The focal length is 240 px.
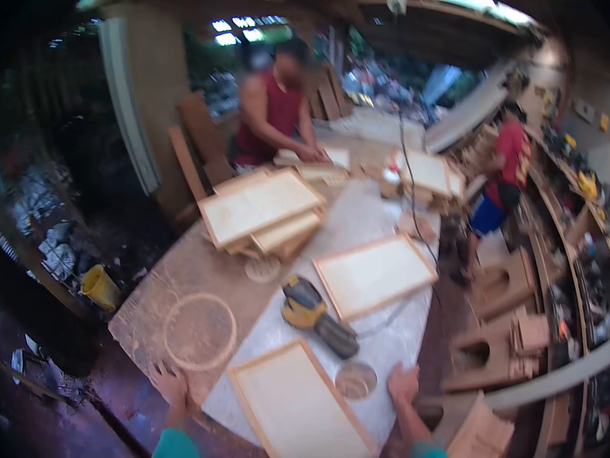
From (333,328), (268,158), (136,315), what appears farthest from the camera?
(268,158)

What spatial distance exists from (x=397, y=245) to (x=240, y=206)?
0.590m

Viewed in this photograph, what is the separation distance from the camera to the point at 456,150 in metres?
2.455

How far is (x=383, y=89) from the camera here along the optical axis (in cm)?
624.1

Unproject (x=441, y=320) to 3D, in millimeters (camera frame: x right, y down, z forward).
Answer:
(963, 636, 1362)

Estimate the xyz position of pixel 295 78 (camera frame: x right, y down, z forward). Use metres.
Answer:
(-0.058, -0.849, 1.130)

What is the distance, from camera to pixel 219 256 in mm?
824

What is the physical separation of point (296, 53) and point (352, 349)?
1374mm

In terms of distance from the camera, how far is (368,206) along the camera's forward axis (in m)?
1.014

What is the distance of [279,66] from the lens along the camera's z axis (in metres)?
1.060

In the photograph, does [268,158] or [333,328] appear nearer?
[333,328]

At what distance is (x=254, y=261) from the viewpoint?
2.678 feet

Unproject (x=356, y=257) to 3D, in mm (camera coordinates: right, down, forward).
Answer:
(179, 98, 807)

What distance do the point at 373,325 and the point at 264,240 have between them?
0.420m

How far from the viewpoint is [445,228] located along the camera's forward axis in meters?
1.647

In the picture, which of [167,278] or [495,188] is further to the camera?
[495,188]

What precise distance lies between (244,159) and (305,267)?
81.8 centimetres

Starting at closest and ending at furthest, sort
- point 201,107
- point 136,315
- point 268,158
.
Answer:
1. point 136,315
2. point 268,158
3. point 201,107

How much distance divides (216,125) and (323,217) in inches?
56.52

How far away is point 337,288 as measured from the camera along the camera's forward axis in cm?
71.7

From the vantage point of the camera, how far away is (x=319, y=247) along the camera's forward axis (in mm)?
841

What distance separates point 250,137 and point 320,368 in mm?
1174
